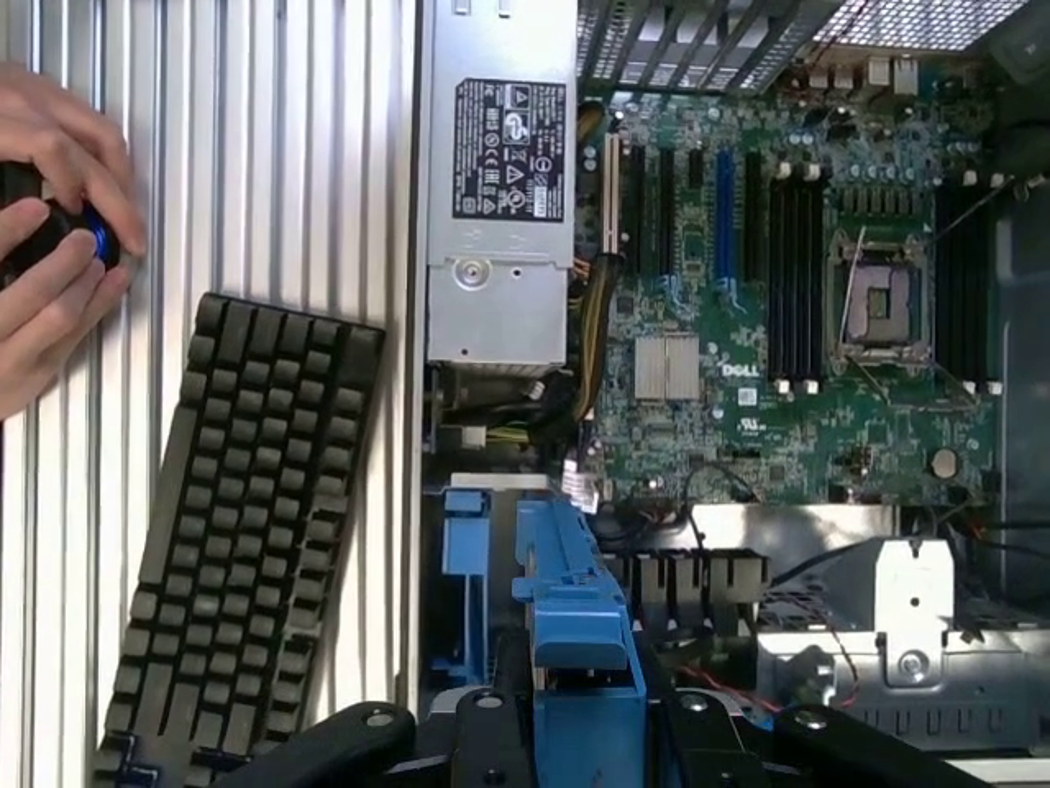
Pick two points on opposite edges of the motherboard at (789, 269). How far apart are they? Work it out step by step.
Physical size ≈ 28.9 cm
Opposite edges: (789, 96), (789, 503)
Size in the image = 503 - 96 = 407 px
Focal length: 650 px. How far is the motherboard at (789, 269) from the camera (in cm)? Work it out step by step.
Distance from the camera = focal length × physical size / size in the image = 650 × 28.9 / 407 = 46.2 cm
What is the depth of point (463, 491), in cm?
30.1
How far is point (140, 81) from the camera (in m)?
0.45
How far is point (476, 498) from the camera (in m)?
0.30
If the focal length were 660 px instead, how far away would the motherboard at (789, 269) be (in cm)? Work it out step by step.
Distance from the camera = focal length × physical size / size in the image = 660 × 28.9 / 407 = 46.9 cm
